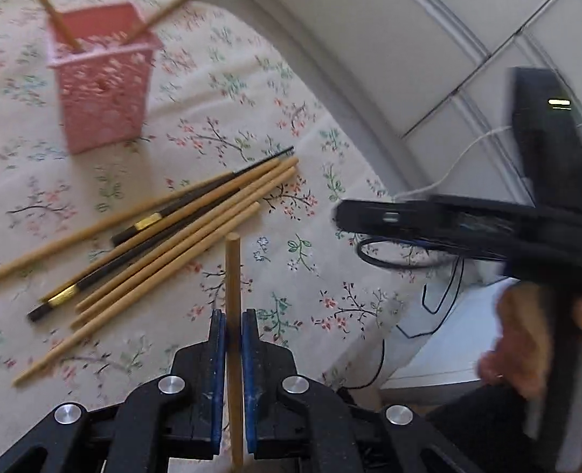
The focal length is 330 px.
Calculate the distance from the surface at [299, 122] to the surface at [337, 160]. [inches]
The distance is about 2.3 inches.
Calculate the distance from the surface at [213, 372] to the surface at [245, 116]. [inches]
The distance is about 11.4 inches.
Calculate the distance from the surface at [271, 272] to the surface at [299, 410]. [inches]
The distance is about 7.8 inches.
